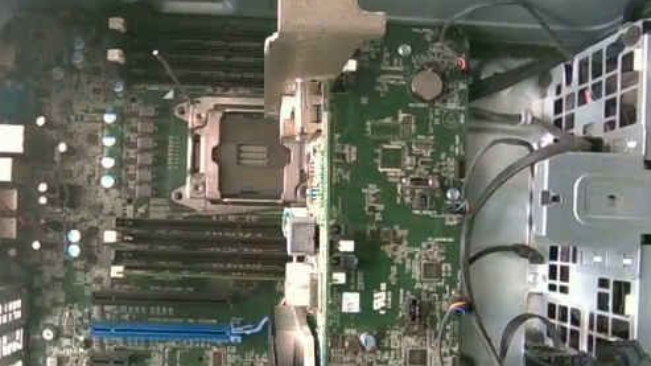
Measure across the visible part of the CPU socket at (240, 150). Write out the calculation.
True span ~ 7.5 cm
Opposite edges: (238, 212), (242, 98)
Span in the image = sqrt((242 - 238)**2 + (212 - 98)**2) = 114 px
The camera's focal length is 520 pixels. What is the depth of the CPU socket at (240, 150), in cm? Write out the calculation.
Distance = focal length * true span / span in the image = 520 * 7.5 / 114 = 34.2 cm
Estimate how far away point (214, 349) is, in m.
0.342
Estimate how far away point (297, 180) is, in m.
0.340
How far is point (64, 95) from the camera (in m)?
0.339
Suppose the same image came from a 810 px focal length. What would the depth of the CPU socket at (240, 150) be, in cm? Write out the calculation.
Distance = focal length * true span / span in the image = 810 * 7.5 / 114 = 53.3 cm
